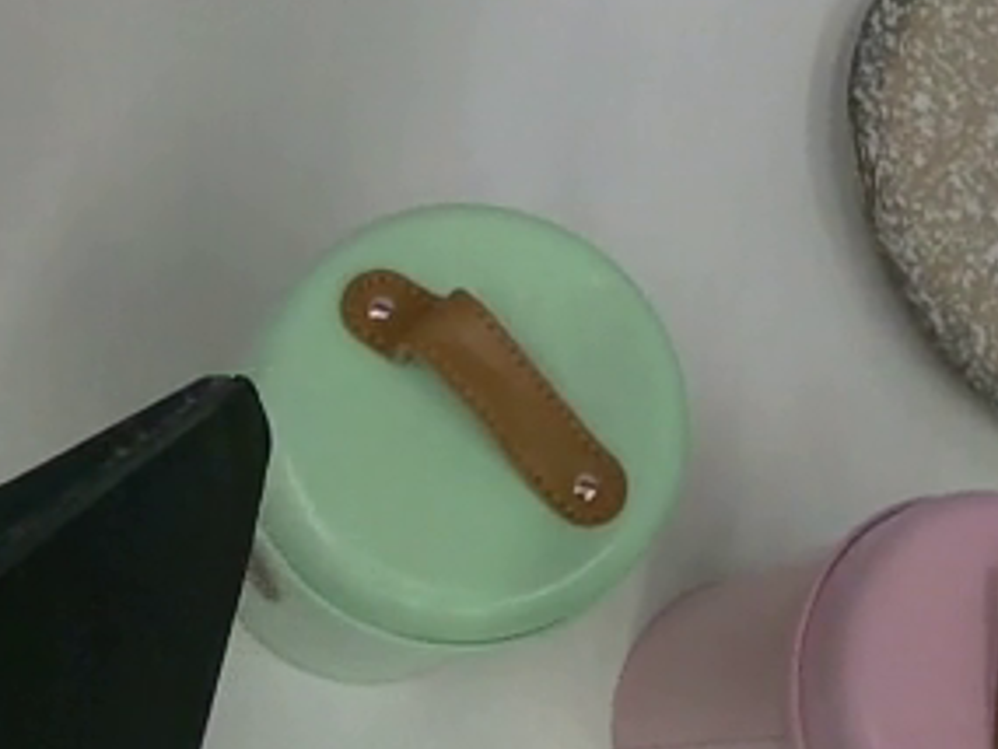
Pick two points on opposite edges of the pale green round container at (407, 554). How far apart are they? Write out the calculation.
Physical size ≈ 10.6 cm
Opposite edges: (461, 656), (475, 208)
Apparent size = √((475 − 461)² + (656 − 208)²) = 448 px
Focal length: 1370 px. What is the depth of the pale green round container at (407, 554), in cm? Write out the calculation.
Distance = focal length × physical size ÷ apparent size = 1370 × 10.6 ÷ 448 = 32.4 cm
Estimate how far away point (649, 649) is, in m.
0.46
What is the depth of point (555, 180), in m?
0.53
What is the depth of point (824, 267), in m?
0.56
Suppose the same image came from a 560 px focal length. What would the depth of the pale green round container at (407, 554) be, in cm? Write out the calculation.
Distance = focal length × physical size ÷ apparent size = 560 × 10.6 ÷ 448 = 13.2 cm
